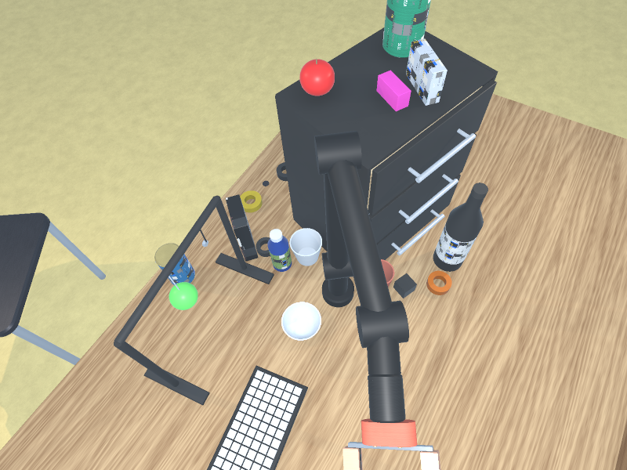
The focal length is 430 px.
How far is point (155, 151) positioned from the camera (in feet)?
7.369

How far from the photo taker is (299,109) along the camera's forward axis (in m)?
0.819

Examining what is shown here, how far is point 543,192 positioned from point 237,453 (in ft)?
3.444

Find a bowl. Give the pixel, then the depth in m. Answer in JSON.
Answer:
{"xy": [301, 321], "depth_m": 1.055}

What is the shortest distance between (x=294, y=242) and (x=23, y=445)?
2.459 feet

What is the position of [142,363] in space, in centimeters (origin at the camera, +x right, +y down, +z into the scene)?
(-32.0, 23.9, 80.6)

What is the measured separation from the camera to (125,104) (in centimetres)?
244.3

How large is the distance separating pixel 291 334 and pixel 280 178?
48.0cm

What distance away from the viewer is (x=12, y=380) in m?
1.659

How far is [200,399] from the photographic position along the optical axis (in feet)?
3.156

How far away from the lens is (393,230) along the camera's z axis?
1017mm

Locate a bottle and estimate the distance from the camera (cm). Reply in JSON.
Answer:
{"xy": [461, 231], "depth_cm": 95.4}

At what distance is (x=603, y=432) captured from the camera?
2.965 feet

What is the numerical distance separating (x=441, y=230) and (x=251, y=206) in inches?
20.87

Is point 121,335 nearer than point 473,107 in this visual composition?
Yes

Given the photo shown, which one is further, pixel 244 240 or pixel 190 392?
pixel 244 240

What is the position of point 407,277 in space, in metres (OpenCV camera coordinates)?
(0.231, 0.106, 1.066)

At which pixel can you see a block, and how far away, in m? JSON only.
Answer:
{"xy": [404, 285], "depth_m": 1.055}

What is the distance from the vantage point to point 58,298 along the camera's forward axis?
183.0 centimetres

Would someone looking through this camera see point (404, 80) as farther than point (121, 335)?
Yes
